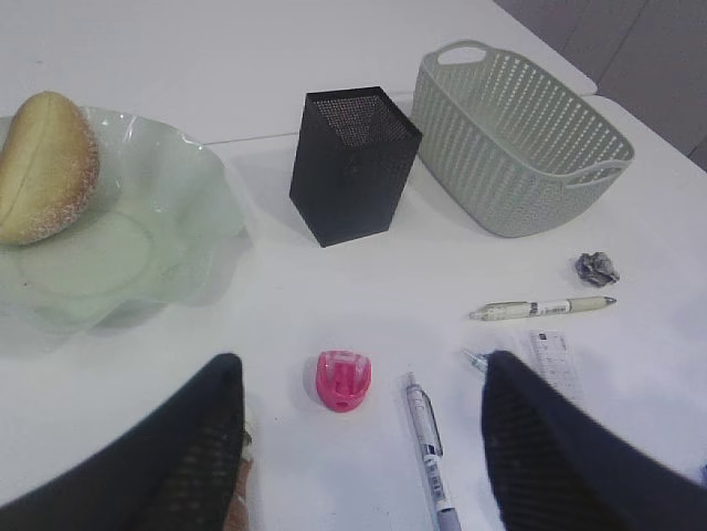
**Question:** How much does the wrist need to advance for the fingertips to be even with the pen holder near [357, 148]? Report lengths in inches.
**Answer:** Approximately 12 inches.

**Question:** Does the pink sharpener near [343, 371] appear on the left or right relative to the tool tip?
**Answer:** Left.

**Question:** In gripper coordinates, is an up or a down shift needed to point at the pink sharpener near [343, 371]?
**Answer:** Down.

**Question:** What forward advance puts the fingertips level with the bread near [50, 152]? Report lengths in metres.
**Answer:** Approximately 0.27 metres.

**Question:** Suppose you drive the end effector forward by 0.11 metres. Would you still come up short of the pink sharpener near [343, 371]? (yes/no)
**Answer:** Yes.

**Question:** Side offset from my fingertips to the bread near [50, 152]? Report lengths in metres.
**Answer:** Left by 0.21 metres.

